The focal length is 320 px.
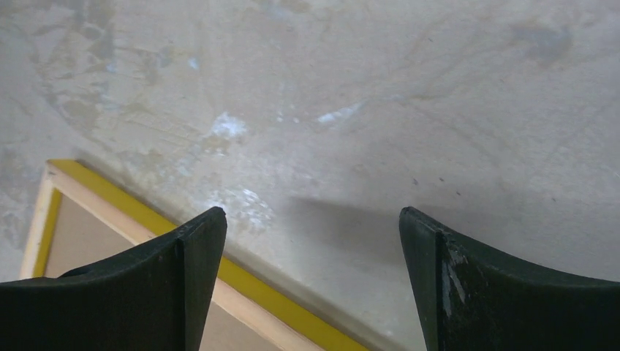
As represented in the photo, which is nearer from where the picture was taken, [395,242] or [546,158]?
[546,158]

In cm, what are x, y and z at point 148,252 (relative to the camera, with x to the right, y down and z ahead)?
(-4.8, 2.0, 9.0)

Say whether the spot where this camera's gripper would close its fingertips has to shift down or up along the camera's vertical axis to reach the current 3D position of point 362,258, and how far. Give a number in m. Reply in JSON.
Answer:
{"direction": "down", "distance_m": 0.024}

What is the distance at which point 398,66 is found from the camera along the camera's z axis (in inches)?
5.96

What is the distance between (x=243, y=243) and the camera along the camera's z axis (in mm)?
188

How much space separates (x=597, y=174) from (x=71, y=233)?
317 mm

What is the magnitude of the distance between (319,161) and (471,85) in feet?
0.262

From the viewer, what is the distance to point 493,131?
0.138m

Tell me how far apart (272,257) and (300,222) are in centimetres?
2.8

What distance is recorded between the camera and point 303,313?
0.557ft

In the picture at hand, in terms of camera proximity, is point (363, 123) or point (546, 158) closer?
point (546, 158)

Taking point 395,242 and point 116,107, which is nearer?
point 395,242

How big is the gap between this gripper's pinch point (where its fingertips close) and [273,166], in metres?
0.043

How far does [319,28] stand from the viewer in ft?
0.543

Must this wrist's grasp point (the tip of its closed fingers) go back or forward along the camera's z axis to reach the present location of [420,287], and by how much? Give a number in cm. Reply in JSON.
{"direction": "back", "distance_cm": 2.7}

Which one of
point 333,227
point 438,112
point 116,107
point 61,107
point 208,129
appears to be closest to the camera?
point 438,112

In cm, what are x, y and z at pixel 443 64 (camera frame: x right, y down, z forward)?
(5.8, -5.3, 14.4)

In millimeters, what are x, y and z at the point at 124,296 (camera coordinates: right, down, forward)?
(-43, 26, 71)

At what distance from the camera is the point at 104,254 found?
0.221 m

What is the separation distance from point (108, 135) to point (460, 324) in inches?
9.76

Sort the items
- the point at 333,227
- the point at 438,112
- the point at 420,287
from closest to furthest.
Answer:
the point at 420,287
the point at 438,112
the point at 333,227

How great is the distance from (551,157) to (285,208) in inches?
4.96

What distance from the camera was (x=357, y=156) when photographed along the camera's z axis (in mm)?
160

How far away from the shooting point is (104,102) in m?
0.228

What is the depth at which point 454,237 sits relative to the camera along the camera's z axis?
10.3 centimetres

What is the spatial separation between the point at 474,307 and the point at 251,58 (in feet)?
0.536

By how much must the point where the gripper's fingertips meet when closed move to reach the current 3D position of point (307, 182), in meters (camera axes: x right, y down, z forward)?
(-0.003, -0.014, 0.021)
